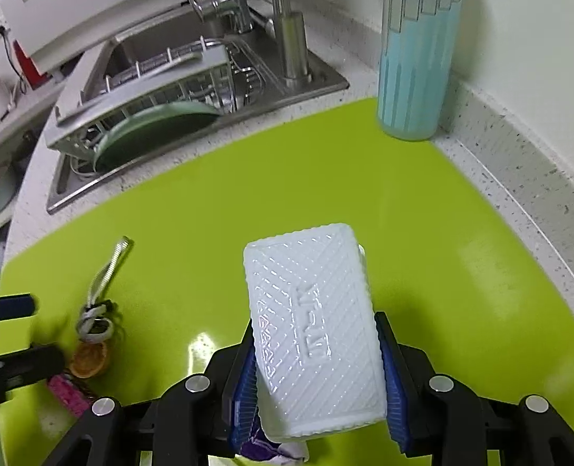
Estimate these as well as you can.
distant one of the blue-capped bottle @ x=419, y=39, the white ribbed box @ x=312, y=324	the blue-capped bottle
distant one of pixel x=508, y=267, pixel x=276, y=397	pixel x=508, y=267
distant one of the green mat @ x=501, y=308, pixel x=124, y=8	pixel x=124, y=8
distant one of pixel x=504, y=417, pixel x=538, y=243	pixel x=538, y=243
distant one of pixel x=153, y=177, pixel x=498, y=178	pixel x=153, y=177
Distance (the blue-capped bottle @ x=419, y=39, the green mat @ x=501, y=308)	20.7 cm
Euclidean distance pixel x=504, y=417 to the white ribbed box @ x=312, y=324	6.4 cm
pixel x=508, y=267 / pixel x=153, y=177 distance	33.0 cm
